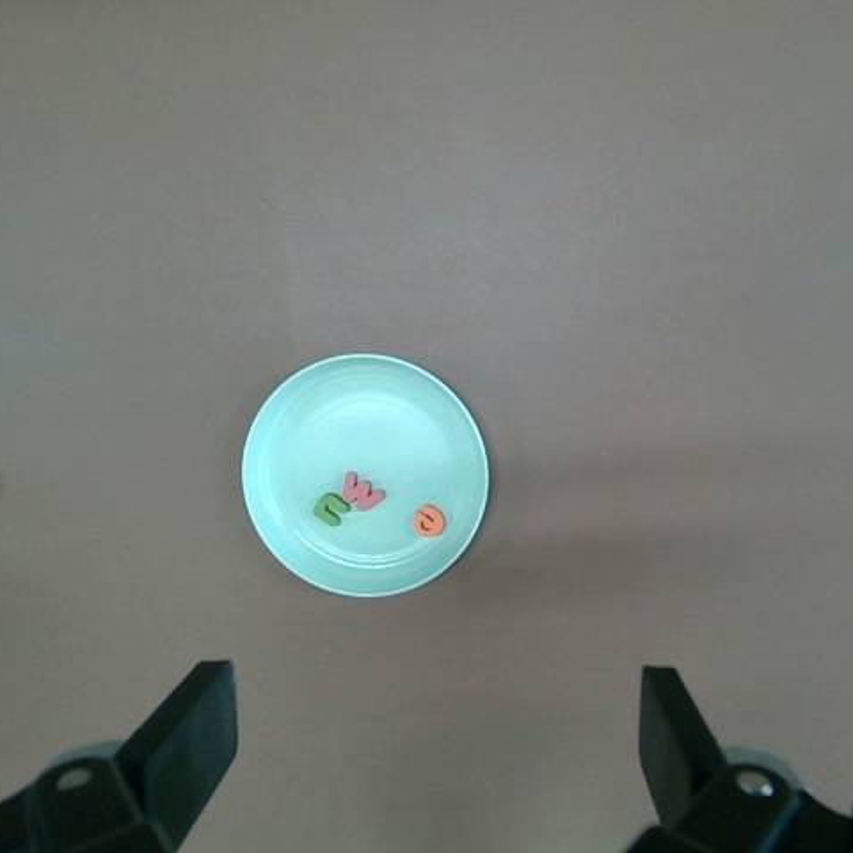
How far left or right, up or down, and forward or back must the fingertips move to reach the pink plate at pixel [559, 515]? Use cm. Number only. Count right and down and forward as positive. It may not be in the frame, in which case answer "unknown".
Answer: unknown
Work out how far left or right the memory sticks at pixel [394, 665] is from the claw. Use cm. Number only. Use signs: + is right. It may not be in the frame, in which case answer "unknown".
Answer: unknown
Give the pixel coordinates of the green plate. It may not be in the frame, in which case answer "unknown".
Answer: [343, 400]
